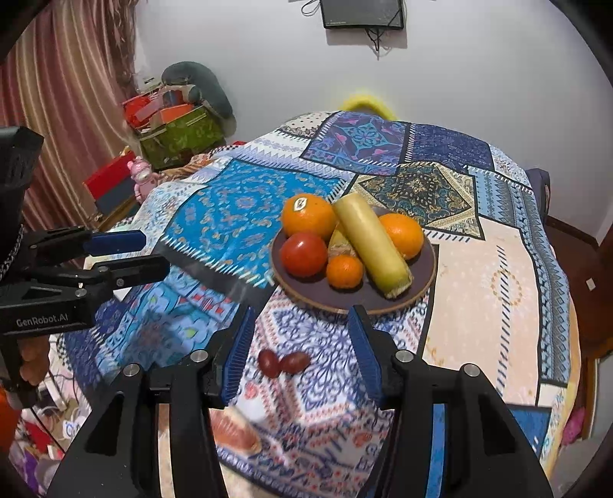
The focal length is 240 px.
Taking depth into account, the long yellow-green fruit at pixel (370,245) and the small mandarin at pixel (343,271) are 3.6 cm apart.
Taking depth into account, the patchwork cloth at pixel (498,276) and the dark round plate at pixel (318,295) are 23.3 cm apart.
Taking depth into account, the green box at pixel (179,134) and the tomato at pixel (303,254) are 138.2 cm apart.
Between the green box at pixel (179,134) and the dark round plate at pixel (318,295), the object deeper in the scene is the green box.
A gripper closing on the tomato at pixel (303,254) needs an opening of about 4.8 cm.
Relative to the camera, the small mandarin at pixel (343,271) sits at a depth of 22.3 cm.
